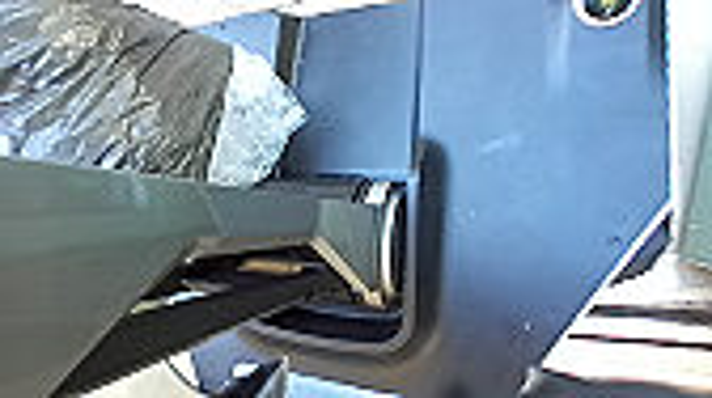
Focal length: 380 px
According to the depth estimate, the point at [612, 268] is 343 millimetres from the camera.
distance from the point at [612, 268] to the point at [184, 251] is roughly 356 millimetres
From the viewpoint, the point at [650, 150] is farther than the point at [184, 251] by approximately 190 millimetres.
